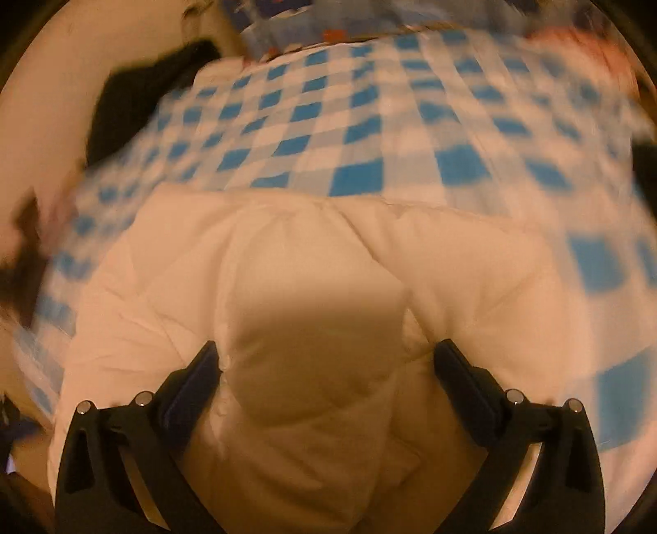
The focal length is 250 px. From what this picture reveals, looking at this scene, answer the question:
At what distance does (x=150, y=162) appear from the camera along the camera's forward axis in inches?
18.18

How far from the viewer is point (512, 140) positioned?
19.9 cm

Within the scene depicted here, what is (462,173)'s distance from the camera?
0.653 feet

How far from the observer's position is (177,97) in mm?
526

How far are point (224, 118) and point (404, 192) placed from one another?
46.9 cm

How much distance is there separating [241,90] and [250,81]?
32mm

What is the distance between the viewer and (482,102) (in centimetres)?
23.9

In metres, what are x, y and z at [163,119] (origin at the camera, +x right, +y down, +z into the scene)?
(-0.468, -0.437, 0.495)

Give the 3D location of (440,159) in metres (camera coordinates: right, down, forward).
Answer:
(0.110, -0.115, 0.217)

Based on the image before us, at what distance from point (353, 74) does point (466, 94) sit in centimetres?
21.0

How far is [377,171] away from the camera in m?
0.237

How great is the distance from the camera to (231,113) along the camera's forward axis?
1.460ft

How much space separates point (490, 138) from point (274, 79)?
0.464 meters

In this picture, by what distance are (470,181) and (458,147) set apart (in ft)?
0.183

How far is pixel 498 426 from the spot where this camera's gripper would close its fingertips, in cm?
9.1

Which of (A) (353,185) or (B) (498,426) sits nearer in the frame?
(B) (498,426)

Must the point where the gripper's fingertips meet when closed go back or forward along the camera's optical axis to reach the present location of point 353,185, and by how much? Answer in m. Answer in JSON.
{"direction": "forward", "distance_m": 0.109}

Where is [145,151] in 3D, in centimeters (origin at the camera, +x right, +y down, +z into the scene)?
(-47.9, -32.1, 46.9)

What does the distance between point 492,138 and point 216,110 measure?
57.5 cm

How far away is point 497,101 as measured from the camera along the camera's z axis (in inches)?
9.06

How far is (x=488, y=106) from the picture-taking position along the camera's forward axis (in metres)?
0.233
